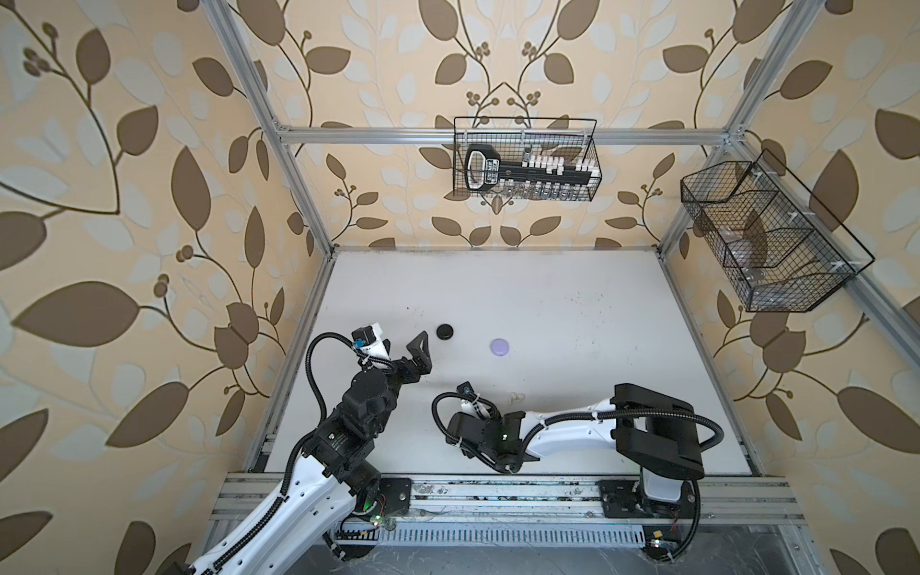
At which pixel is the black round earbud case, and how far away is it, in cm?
(444, 331), 101.0 cm
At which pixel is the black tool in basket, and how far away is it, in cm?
(484, 170), 85.2 cm
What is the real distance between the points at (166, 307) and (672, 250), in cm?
138.6
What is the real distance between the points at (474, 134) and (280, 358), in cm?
82.3
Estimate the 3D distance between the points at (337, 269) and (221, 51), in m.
0.624
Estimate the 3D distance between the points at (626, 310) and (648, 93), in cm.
58.5
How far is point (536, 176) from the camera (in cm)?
84.6
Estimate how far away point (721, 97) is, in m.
0.874
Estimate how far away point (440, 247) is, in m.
1.239
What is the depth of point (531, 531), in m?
0.718
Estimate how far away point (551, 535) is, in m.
0.712
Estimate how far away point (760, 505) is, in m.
0.752
